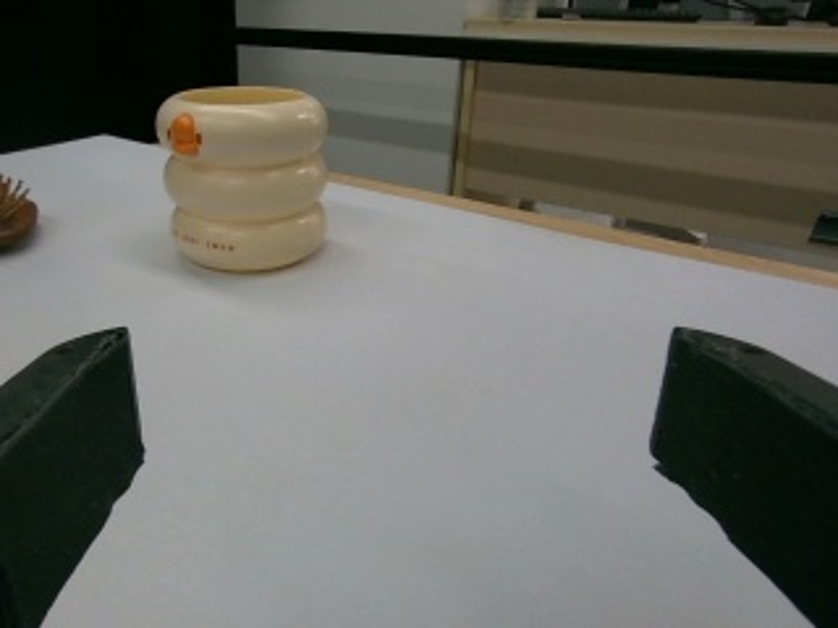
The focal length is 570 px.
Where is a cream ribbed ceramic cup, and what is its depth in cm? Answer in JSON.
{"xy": [242, 134], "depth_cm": 31.1}
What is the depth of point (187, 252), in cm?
35.6
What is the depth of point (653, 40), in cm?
113.1
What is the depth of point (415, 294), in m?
0.334
